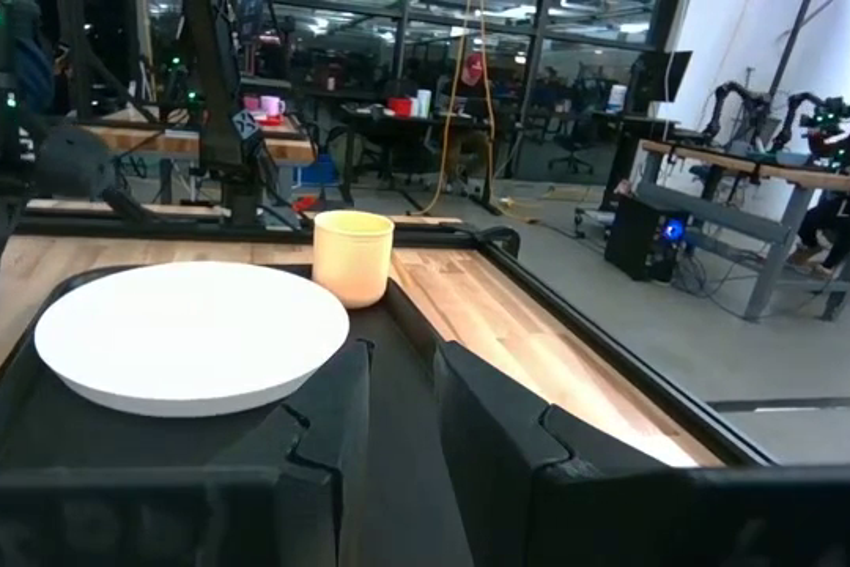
Input: Moving the plate at (183, 339) horizontally to reach the tray at (32, 427): right or left?
Output: left
Input: Direction in the image for moving the tray at (32, 427) to the plate at (183, 339)? Answer up or down.
Output: up
